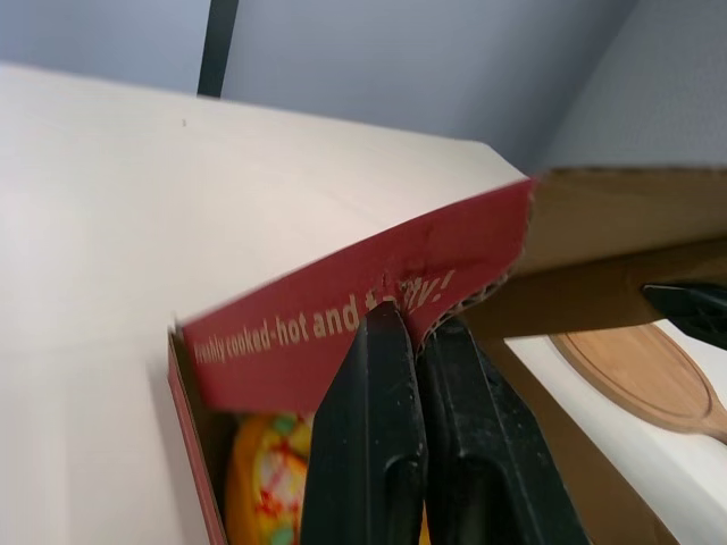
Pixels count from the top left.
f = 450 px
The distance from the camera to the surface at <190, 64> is 720mm.
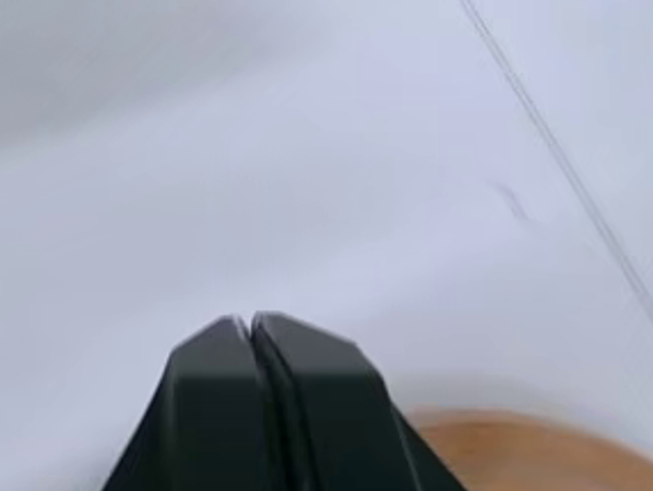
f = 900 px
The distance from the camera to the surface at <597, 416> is 234mm.
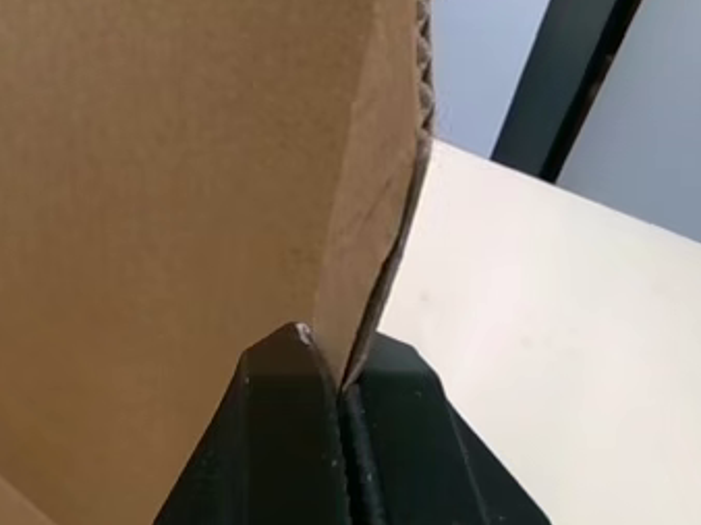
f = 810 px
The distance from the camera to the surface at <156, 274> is 139mm.
